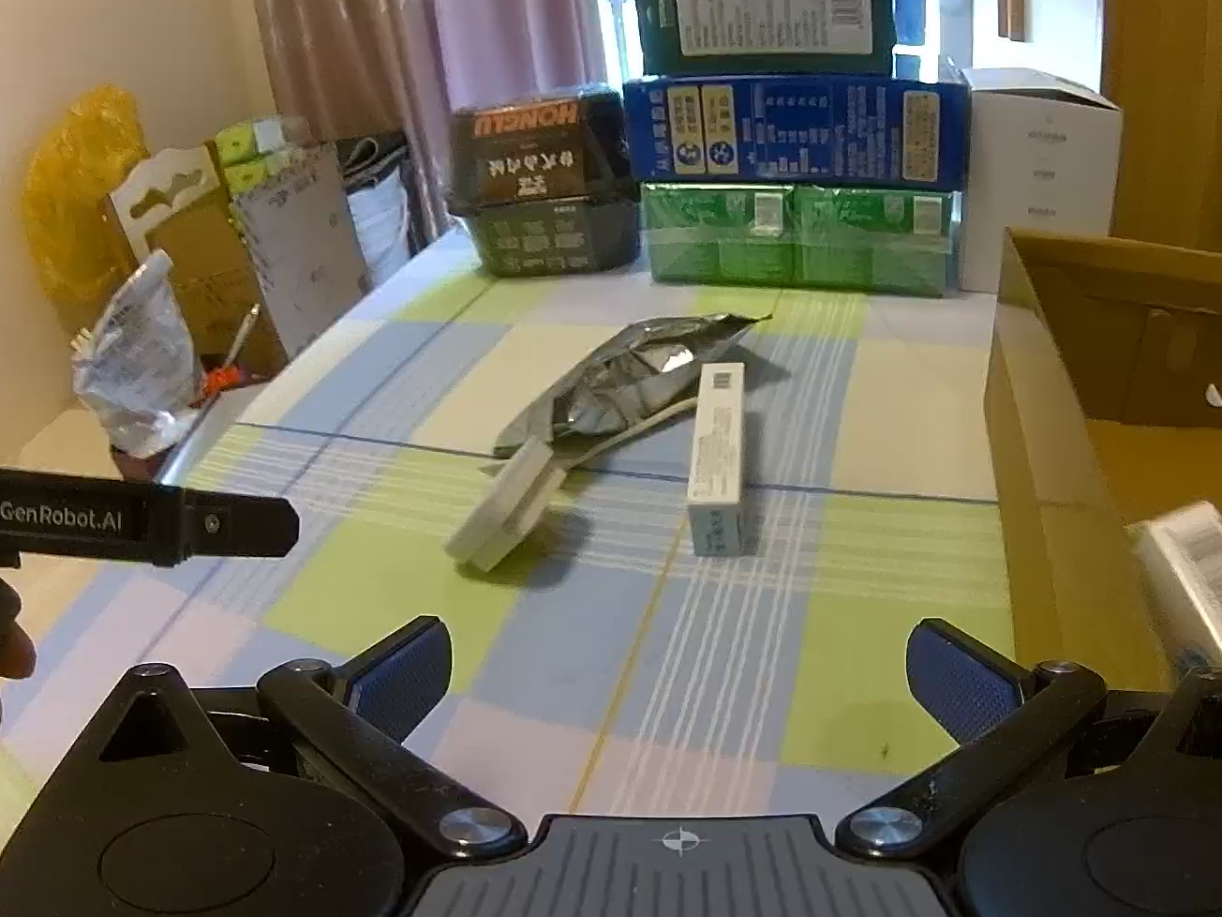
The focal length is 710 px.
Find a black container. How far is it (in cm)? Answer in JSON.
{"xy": [532, 236], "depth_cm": 64.1}
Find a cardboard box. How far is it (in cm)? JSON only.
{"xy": [1043, 159], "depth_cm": 48.1}
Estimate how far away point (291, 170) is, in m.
1.17
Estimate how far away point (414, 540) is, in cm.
40.0
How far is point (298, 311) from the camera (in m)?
1.23
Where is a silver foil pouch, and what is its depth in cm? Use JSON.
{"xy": [636, 371], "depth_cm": 44.9}
